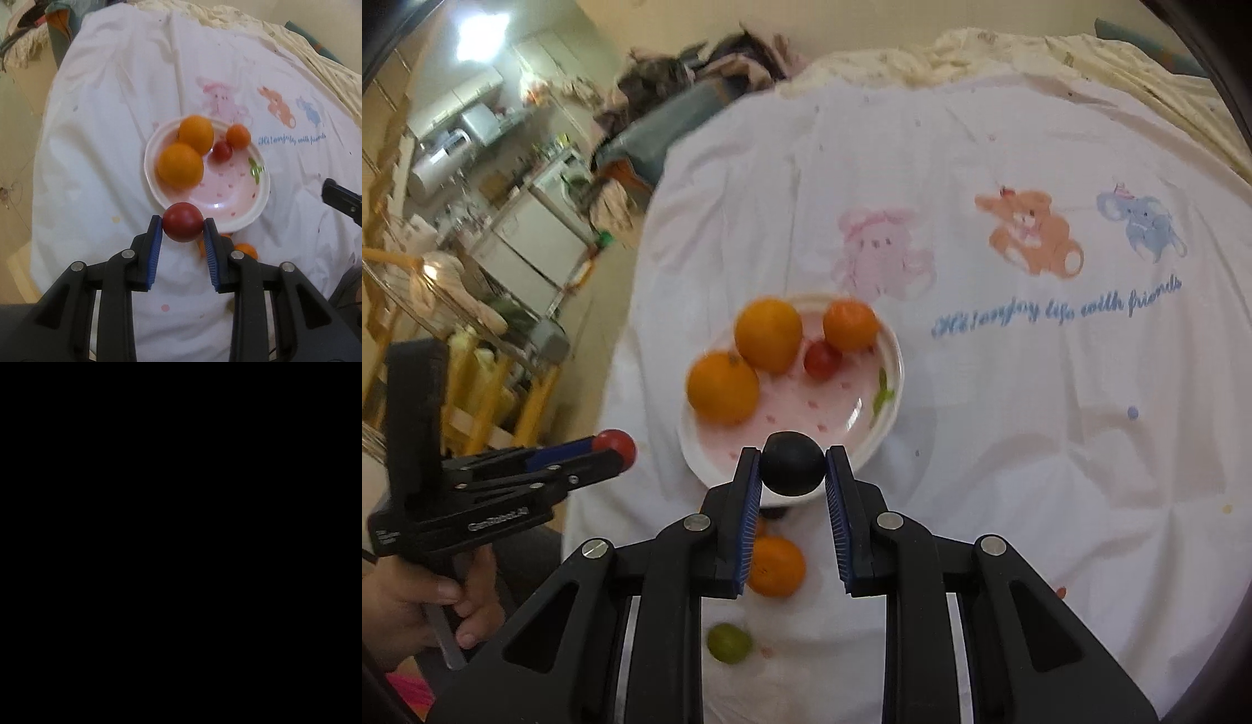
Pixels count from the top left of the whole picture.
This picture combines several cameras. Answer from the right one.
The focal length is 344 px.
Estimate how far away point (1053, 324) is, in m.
0.216
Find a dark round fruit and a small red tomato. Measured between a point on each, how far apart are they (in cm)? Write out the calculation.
Dark round fruit: pixel (793, 464), depth ≈ 11.3 cm
Small red tomato: pixel (822, 360), depth ≈ 27.7 cm
Difference across the image ≈ 4.6 cm
Depth difference = 27.7 - 11.3 = 16.4 cm
Straight-line distance = √(difference across the image² + depth difference²) = √(4.6² + 16.4²) = 17.0 cm
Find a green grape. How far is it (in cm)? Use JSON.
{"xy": [728, 643], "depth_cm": 17.6}
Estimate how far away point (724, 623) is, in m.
0.193
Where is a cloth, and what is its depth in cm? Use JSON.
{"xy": [1030, 418], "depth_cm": 19.6}
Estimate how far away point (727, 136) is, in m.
0.538
